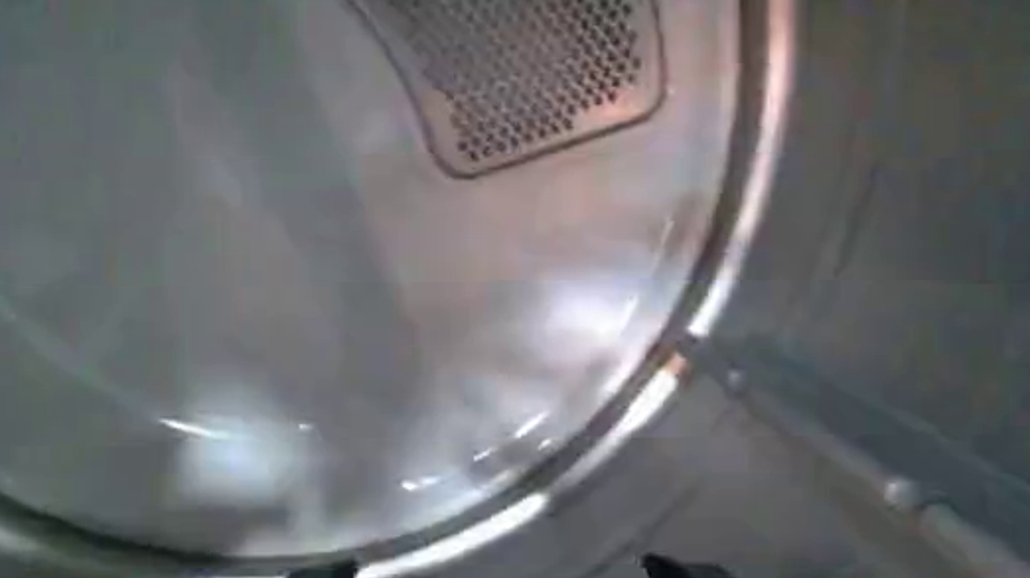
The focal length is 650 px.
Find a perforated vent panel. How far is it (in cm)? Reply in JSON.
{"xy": [523, 70], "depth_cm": 41.6}
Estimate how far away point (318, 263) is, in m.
0.45
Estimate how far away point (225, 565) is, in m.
0.49
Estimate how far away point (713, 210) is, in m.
0.46
